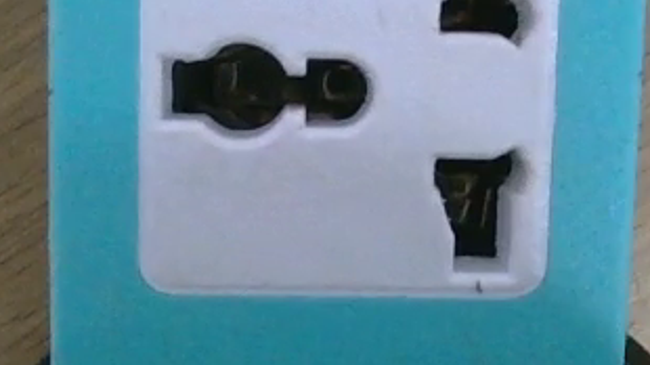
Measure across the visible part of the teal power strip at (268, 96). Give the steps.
Actual size ≈ 5.4 cm
Edges: (53, 96), (638, 96)
Size in pixels = 638 − 53 = 585 px
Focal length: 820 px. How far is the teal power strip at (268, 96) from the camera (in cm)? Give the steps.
Distance = focal length × actual size ÷ size in pixels = 820 × 5.4 ÷ 585 = 7.6 cm
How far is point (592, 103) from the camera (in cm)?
7.6
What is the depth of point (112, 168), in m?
0.075
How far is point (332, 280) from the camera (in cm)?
7.6
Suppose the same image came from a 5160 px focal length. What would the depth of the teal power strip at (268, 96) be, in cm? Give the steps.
Distance = focal length × actual size ÷ size in pixels = 5160 × 5.4 ÷ 585 = 47.6 cm
